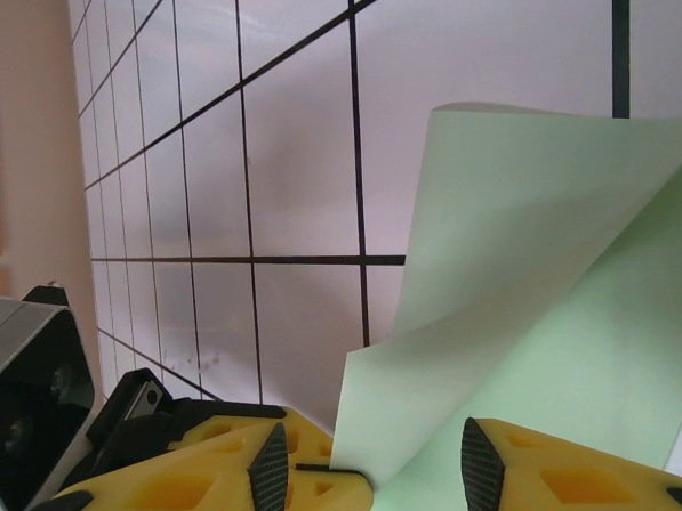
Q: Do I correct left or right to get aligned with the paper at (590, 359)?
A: Hmm, right.
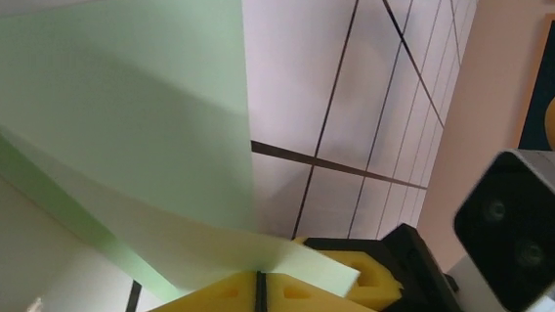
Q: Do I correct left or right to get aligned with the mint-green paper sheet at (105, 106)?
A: Hmm, left.
